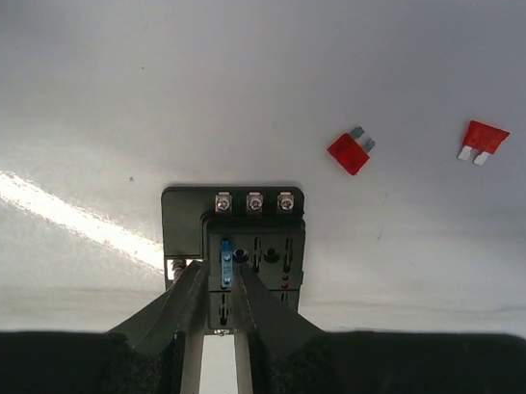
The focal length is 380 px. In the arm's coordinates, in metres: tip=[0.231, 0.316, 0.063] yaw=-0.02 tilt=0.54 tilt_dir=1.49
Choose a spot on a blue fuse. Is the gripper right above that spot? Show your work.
Blue fuse: pixel (226, 249)
Going straight down, the gripper lands at: (211, 240)
Error right in the picture ≈ 0.007 m
Error up in the picture ≈ -0.005 m
Picture right, in the arm's axes = (cos(yaw), sin(yaw)) = (cos(-0.02), sin(-0.02)) = (1.000, -0.020)
Picture up, in the arm's axes = (-sin(yaw), cos(yaw)) = (0.020, 1.000)
Move = error right · picture right + error up · picture up = 0.007 · (1.000, -0.020) + (-0.005) · (0.020, 1.000) = (0.007, -0.005) m
Goal = tip + move = (0.231, 0.316) + (0.007, -0.005) = (0.238, 0.311) m
Length of the move = √(0.007² + (-0.005)²) = 0.009 m
Lined up (within 0.02 m)? 0.009 < 0.02, so yes
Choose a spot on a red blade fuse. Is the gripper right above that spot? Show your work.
Red blade fuse: pixel (484, 139)
Going straight down, the gripper lands at: (211, 240)
Error right in the picture ≈ 0.135 m
Error up in the picture ≈ 0.044 m
Picture right, in the arm's axes = (cos(yaw), sin(yaw)) = (cos(-0.02), sin(-0.02)) = (1.000, -0.020)
Picture up, in the arm's axes = (-sin(yaw), cos(yaw)) = (0.020, 1.000)
Move = error right · picture right + error up · picture up = 0.135 · (1.000, -0.020) + 0.044 · (0.020, 1.000) = (0.136, 0.041) m
Goal = tip + move = (0.231, 0.316) + (0.136, 0.041) = (0.367, 0.357) m
Length of the move = √(0.136² + 0.041²) = 0.142 m
Lined up (within 0.02 m)? 0.142 ≥ 0.02, so no
